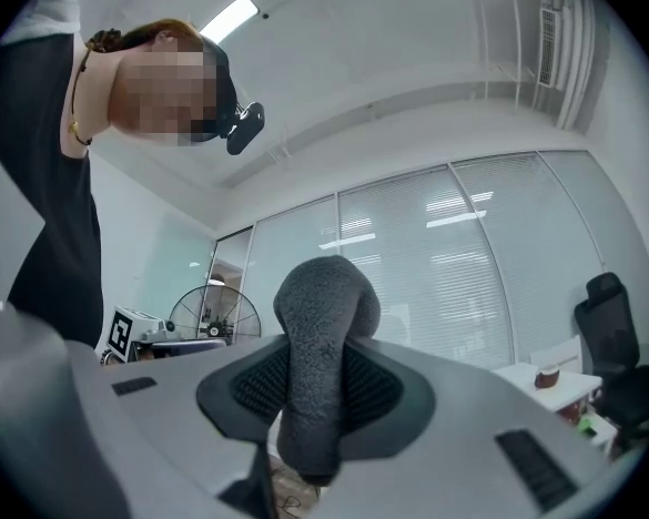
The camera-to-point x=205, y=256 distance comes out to 207cm.
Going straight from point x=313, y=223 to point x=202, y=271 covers 173cm.
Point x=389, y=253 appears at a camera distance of 111cm.
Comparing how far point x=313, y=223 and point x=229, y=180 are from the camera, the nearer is point x=313, y=223.
